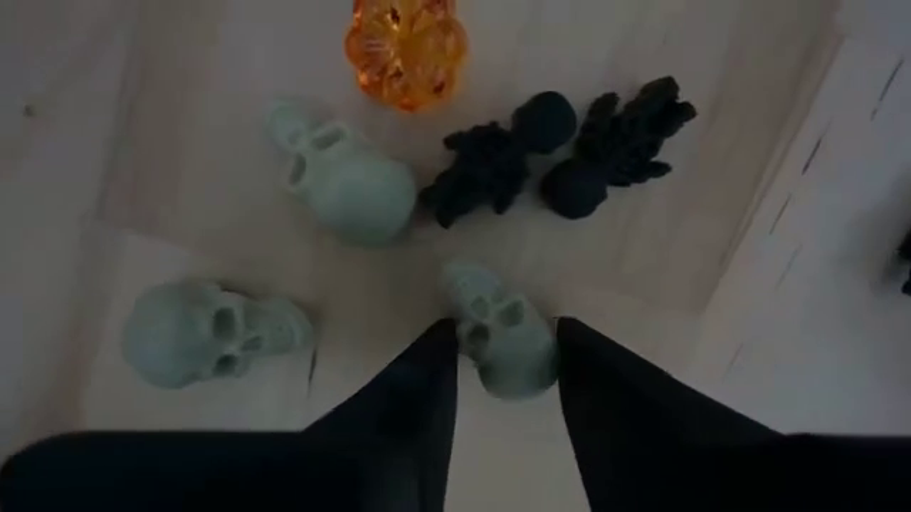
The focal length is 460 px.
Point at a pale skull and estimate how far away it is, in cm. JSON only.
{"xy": [497, 334], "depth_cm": 9.2}
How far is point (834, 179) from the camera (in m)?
0.11
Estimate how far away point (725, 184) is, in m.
0.10
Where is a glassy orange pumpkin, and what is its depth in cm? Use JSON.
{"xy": [409, 51], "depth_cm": 8.5}
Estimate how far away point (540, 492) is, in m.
0.12
